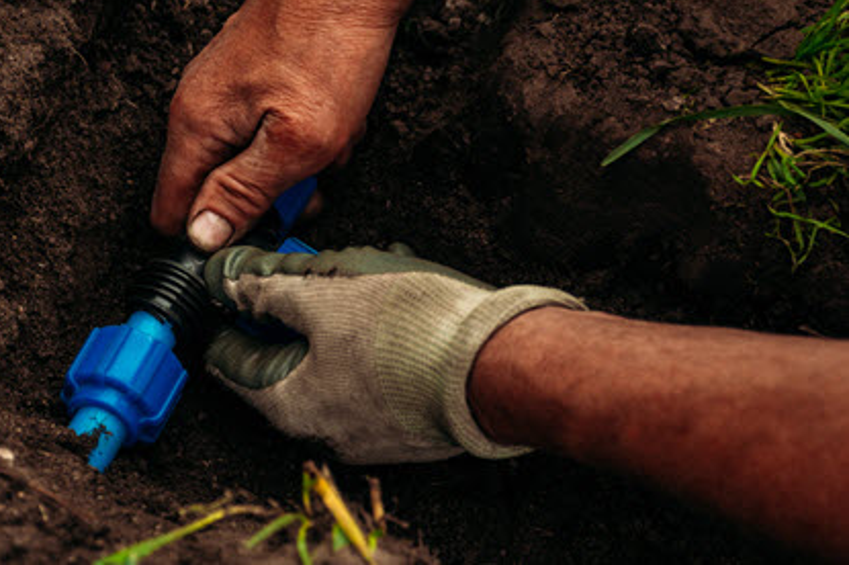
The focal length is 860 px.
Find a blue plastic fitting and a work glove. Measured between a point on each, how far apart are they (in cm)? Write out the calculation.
Blue plastic fitting: at (144, 346), depth ≈ 43.6 cm
Work glove: at (365, 349), depth ≈ 41.3 cm
Gap across the image ≈ 11.1 cm
Depth gap = 43.6 - 41.3 = 2.3 cm
Total distance = sqrt(gap across the image^2 + depth gap^2) = sqrt(11.1^2 + 2.3^2) = 11.3 cm
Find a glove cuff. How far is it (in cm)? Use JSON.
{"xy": [469, 355], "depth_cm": 38.1}
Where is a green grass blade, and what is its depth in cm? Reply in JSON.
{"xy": [686, 119], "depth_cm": 45.4}
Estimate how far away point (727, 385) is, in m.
0.328
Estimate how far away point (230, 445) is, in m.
0.491
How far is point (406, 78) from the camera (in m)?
0.550
